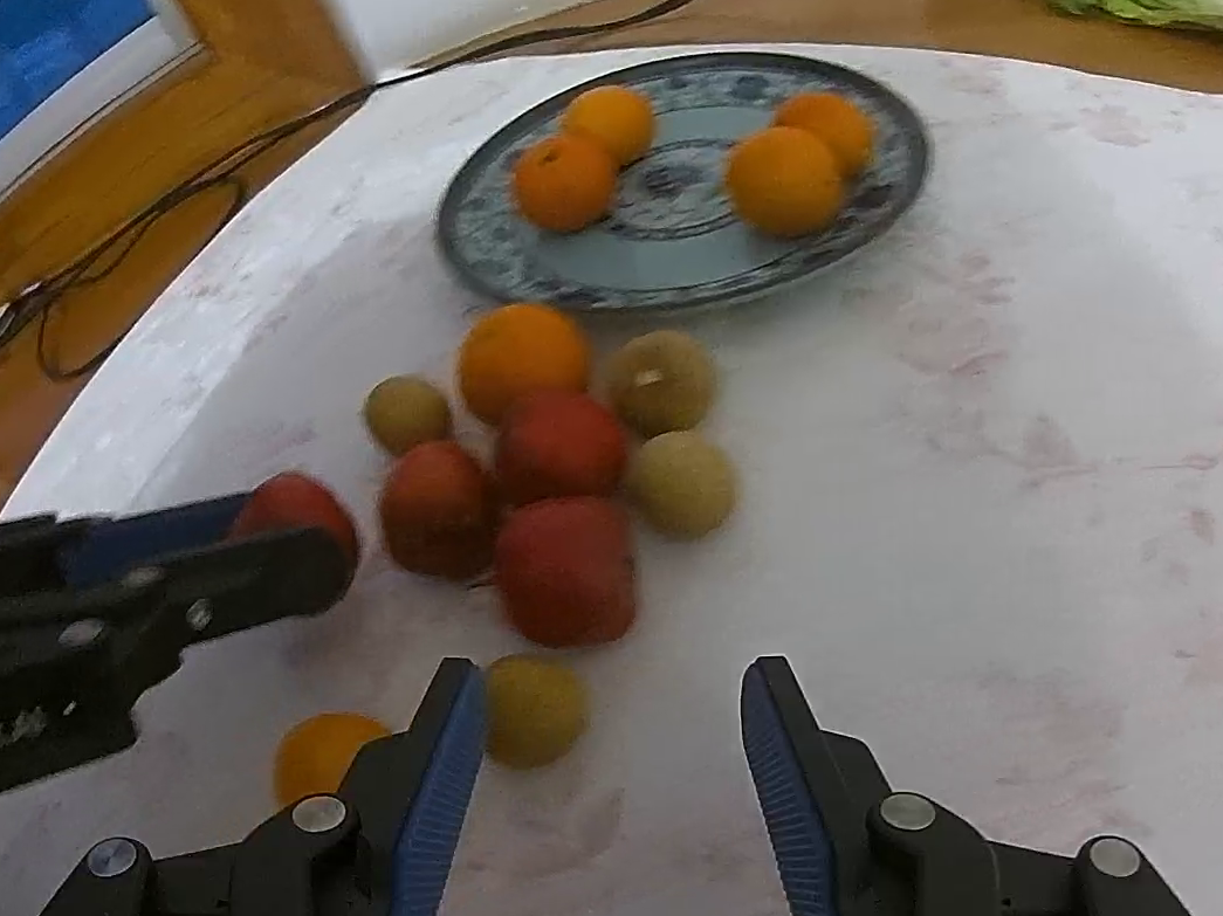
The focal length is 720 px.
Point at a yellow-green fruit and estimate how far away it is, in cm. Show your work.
Pixel: (659, 378)
Edges: (609, 396), (714, 370)
Size in the image = √((714 − 609)² + (396 − 370)²) = 108 px
Actual size ≈ 2.6 cm
Depth = focal length × actual size ÷ size in the image = 720 × 2.6 ÷ 108 = 17.3 cm
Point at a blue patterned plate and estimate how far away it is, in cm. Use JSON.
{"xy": [672, 246], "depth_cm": 22.3}
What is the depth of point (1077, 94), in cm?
23.6
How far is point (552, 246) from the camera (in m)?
0.24
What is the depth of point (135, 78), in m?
0.46
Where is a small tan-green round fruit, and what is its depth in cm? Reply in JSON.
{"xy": [535, 700], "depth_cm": 13.4}
